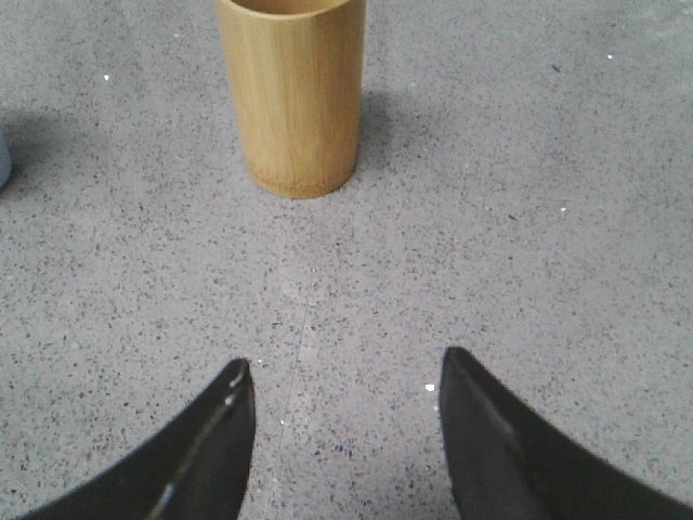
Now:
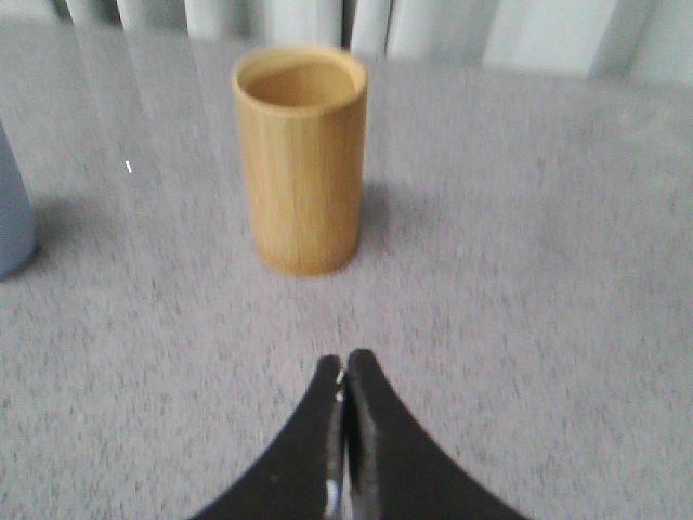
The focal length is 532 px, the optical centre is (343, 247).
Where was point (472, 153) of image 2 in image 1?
[481, 56]
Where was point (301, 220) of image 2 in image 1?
[295, 136]
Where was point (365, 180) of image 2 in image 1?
[364, 90]
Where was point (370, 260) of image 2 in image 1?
[370, 178]
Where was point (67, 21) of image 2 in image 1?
out of view
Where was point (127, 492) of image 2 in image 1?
[126, 419]
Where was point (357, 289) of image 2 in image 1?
[357, 209]
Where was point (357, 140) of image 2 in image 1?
[355, 43]
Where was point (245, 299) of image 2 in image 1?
[239, 222]
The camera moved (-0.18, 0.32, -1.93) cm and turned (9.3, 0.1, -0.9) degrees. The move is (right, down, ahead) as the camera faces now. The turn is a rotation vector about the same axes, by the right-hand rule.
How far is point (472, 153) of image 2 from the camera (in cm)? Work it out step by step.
In image 1: (481, 56)
Lens distortion: small
Without the rotation = (481, 56) rotated by (-9.3, -0.1, 0.9) degrees = (476, 151)
Disparity in x = 476 - 472 = 4 px, too small to triangulate
Depth by eye ~ 50.1 cm
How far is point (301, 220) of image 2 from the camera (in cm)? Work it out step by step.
In image 1: (295, 136)
Lens distortion: small
Without the rotation = (295, 136) rotated by (-9.3, -0.1, 0.9) degrees = (296, 223)
Disparity in x = 296 - 301 = -5 px, too small to triangulate
Depth by eye ~ 33.9 cm
